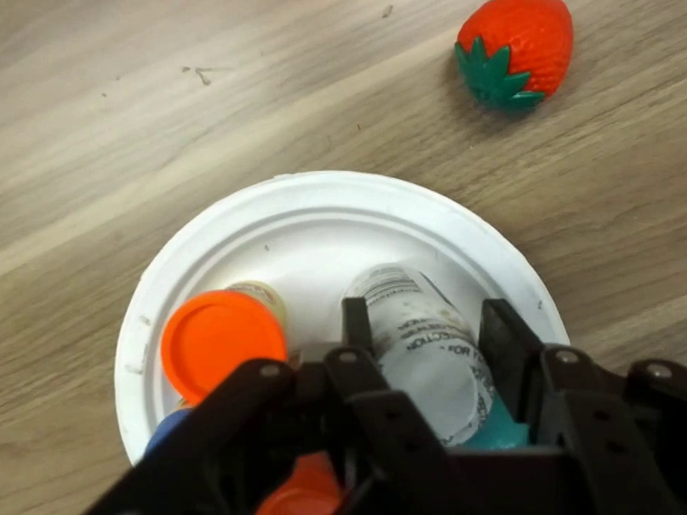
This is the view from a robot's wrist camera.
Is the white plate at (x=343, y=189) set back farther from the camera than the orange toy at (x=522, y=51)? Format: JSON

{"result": true}

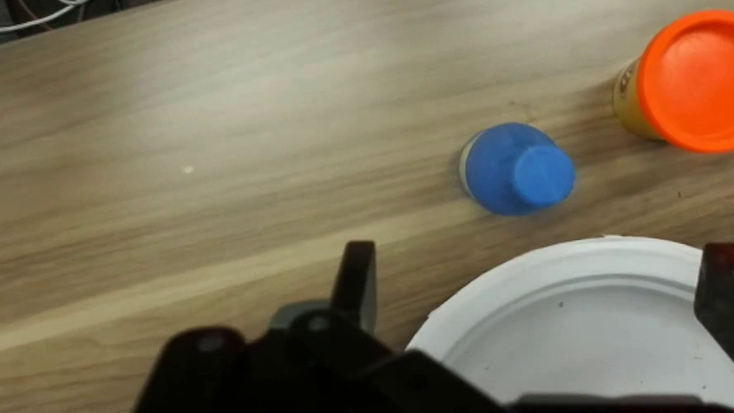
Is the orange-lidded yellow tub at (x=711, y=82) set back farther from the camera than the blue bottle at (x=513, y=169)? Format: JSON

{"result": true}

